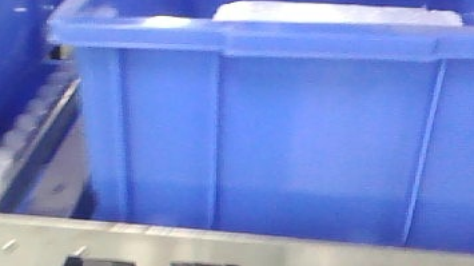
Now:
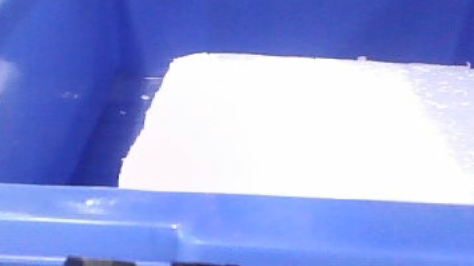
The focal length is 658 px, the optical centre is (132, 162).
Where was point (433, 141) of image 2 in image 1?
hidden
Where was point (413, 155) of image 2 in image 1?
hidden
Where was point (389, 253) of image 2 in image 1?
[303, 50]
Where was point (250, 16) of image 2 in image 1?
out of view
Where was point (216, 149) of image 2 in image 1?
hidden
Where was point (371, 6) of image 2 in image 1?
out of view
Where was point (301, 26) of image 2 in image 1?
out of view
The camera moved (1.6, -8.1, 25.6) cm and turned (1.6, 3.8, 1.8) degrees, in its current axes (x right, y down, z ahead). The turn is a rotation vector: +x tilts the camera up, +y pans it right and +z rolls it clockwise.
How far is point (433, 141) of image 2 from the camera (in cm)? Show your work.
Same point in image 1: hidden, so can't triangulate
Depth by eye ~ 38.2 cm
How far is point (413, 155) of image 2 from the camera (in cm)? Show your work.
Same point in image 1: hidden, so can't triangulate
Depth by eye ~ 36.8 cm
